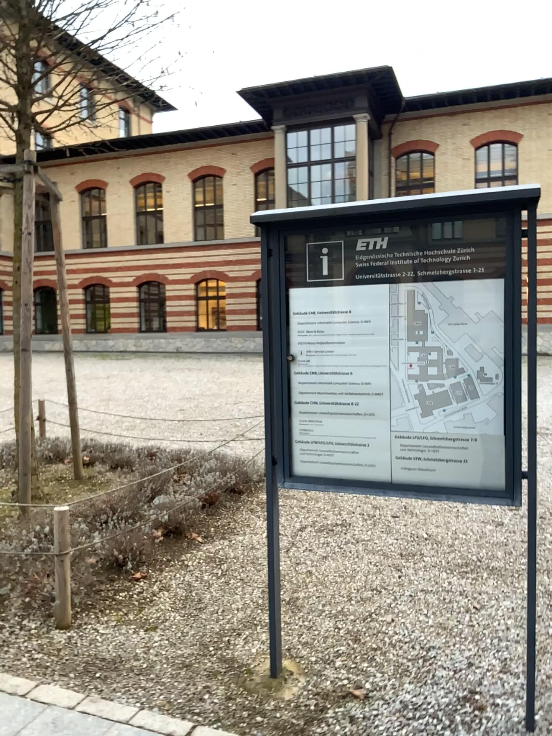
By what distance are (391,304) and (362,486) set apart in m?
0.73

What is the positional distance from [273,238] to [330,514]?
2630 mm

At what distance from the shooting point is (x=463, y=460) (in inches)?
93.5

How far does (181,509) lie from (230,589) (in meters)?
1.08

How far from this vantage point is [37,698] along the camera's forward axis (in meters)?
2.43

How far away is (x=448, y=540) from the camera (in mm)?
4121

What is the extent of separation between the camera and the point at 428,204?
224 cm

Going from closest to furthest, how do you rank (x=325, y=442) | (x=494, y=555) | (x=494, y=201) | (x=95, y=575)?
(x=494, y=201) → (x=325, y=442) → (x=95, y=575) → (x=494, y=555)

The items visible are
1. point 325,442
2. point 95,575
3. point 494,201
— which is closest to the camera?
point 494,201

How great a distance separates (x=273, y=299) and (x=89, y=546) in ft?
6.48

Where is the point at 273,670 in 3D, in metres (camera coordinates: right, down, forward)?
(-0.01, 1.33, 2.63)

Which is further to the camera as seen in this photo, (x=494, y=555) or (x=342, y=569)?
(x=494, y=555)

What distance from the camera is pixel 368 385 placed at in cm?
249

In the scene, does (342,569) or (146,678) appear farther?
(342,569)

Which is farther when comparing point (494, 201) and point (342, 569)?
point (342, 569)

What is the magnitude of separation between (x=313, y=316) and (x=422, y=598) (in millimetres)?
1773

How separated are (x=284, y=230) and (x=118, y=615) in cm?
209

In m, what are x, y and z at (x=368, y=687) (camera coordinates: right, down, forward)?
(0.39, 1.36, 2.56)

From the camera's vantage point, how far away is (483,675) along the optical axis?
2.64 m

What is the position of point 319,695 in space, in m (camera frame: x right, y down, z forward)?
(0.18, 1.37, 2.51)

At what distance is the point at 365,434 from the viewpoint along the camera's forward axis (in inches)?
98.3

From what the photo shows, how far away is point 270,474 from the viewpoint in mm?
2578

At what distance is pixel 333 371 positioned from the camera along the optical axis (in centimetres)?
253
